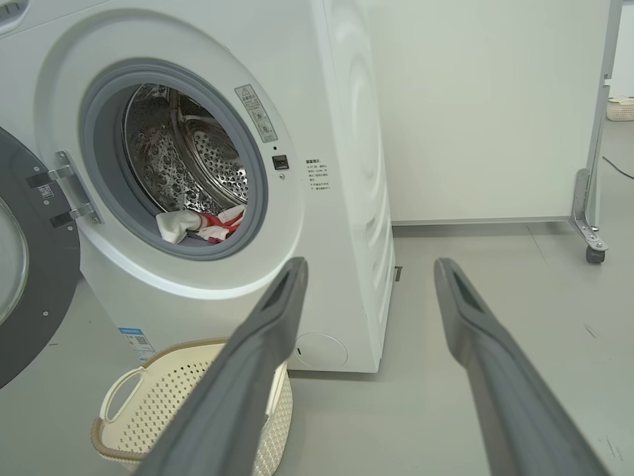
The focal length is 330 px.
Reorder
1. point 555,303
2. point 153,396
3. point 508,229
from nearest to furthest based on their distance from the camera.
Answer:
point 153,396, point 555,303, point 508,229

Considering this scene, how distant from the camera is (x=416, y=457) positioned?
0.49 meters

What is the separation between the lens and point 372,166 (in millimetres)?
644

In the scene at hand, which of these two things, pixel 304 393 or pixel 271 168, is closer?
pixel 271 168

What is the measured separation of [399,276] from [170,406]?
61.7 centimetres

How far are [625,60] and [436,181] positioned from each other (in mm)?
2233

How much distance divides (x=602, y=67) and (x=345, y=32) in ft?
2.22

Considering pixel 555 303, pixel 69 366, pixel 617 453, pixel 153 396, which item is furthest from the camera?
pixel 69 366

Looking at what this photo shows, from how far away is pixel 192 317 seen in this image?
0.66 m

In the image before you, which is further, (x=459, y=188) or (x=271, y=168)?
(x=459, y=188)

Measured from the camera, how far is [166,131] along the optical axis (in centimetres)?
71.2

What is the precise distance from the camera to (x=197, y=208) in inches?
28.29

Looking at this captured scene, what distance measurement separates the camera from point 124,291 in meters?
0.67

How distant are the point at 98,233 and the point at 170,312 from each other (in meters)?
0.19

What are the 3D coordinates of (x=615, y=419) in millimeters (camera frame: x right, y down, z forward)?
(480, 295, 461)

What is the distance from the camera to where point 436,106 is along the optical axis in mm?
850

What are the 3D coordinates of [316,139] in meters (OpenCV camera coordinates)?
(0.000, -0.125, 0.416)

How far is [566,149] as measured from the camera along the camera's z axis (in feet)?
2.63

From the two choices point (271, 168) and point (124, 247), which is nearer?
point (271, 168)

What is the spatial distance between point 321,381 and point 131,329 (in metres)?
0.41

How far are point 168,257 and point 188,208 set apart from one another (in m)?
0.13

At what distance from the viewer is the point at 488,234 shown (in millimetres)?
1036

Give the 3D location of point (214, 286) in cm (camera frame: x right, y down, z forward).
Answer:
(-18.4, 8.8, 62.3)
